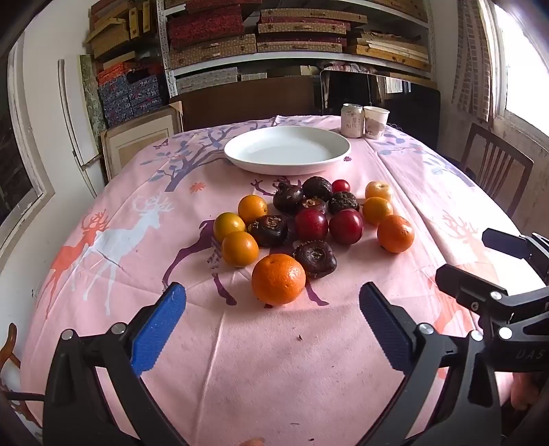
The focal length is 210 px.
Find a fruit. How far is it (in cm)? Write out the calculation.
Position in the image: (309, 223)
Edges: (296, 225), (327, 223)
Size in pixels = √((327 − 296)² + (225 − 223)²) = 31 px
True size ≈ 3.5 cm
Distance = focal length × true size / size in pixels = 210 × 3.5 / 31 = 23.7 cm
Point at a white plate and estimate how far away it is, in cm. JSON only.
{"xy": [287, 151], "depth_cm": 44.0}
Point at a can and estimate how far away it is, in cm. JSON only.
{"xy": [352, 121], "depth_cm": 47.9}
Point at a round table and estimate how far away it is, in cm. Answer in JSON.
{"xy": [240, 360], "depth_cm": 14.3}
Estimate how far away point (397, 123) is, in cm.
112.3
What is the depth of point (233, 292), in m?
0.197
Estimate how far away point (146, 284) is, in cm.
20.6
